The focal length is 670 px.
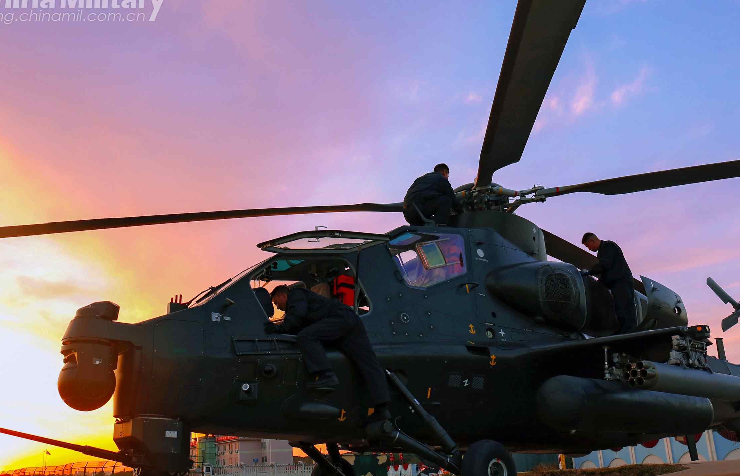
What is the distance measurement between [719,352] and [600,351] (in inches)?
243

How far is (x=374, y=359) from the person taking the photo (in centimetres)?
795

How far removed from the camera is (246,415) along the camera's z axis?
24.4ft

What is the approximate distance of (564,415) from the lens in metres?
9.06

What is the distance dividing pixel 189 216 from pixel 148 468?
10.6ft

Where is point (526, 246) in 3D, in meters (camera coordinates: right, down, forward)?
(2.54, 0.14, 11.07)

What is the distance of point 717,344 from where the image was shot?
15.0 meters

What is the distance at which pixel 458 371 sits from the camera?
8968 mm

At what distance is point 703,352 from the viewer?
1086 cm

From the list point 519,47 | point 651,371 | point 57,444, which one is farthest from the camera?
point 651,371

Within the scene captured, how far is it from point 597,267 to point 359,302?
173 inches

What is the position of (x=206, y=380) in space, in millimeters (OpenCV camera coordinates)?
(-1786, 1551, 7182)

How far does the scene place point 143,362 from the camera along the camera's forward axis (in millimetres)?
6877

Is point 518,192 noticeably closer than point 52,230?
No

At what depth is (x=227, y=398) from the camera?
7.28 metres

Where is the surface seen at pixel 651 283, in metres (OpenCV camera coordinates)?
(5.16, 0.85, 12.58)

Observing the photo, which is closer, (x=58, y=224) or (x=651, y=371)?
(x=58, y=224)

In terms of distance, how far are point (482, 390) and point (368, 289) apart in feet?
7.11

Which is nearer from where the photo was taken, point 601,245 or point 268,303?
point 268,303

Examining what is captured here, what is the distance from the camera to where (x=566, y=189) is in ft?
36.1

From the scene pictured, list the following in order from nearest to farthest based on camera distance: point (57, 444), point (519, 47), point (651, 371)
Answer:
1. point (57, 444)
2. point (519, 47)
3. point (651, 371)

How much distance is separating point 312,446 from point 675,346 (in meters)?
5.54

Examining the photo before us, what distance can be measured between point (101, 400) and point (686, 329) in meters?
7.92
